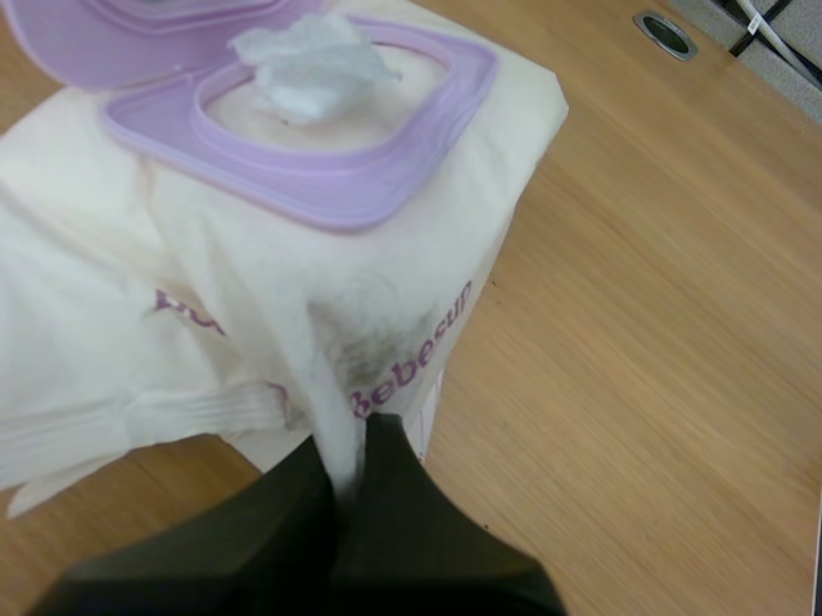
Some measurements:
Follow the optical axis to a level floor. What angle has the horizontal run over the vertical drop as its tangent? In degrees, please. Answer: 39
